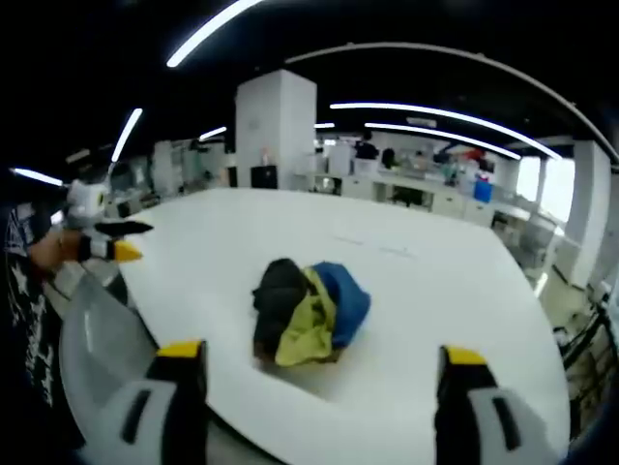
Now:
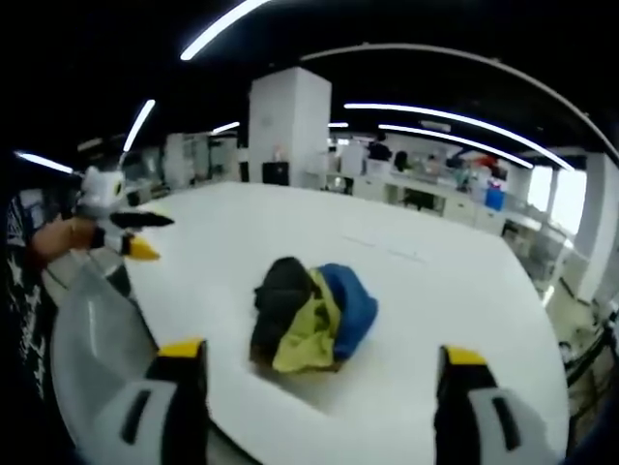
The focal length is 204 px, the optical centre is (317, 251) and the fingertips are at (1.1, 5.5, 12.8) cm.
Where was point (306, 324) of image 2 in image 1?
[304, 319]
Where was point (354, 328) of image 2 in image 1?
[349, 321]
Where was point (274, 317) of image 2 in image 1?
[274, 315]
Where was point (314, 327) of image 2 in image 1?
[312, 322]
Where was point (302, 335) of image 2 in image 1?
[300, 330]
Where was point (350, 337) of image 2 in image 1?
[345, 329]
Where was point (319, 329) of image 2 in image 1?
[317, 324]
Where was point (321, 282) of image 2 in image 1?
[316, 280]
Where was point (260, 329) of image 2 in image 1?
[261, 327]
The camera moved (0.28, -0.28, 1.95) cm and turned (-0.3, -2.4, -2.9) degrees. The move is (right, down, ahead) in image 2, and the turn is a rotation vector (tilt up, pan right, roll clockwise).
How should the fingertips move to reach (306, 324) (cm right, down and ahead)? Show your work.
Match in image 1: (304, 319)
Lens distortion: small
Without the rotation = (304, 319) rotated by (0.3, 2.4, 2.9) degrees = (309, 317)
Parallax in y = 317 - 324 = -7 px, too small to triangulate
Depth ≈ 28.0 cm
Right of the camera ≈ -1.7 cm
Down from the camera ≈ 10.5 cm
Offset = (right, down, depth) - fingertips = (-1.7, 10.5, 28.0) - (1.1, 5.5, 12.8) = (-2.8, 5.0, 15.2) cm
If I closed now, would that point be between the fingertips? no
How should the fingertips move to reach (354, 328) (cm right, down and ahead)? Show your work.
Match in image 1: (349, 321)
Lens distortion: small
Without the rotation = (349, 321) rotated by (0.3, 2.4, 2.9) degrees = (354, 322)
Parallax in y = 322 - 328 = -6 px, too small to triangulate
Depth ≈ 23.2 cm
Right of the camera ≈ 4.5 cm
Down from the camera ≈ 9.4 cm
Offset = (right, down, depth) - fingertips = (4.5, 9.4, 23.2) - (1.1, 5.5, 12.8) = (3.4, 3.9, 10.4) cm
If I closed now, would that point be between the fingertips? no
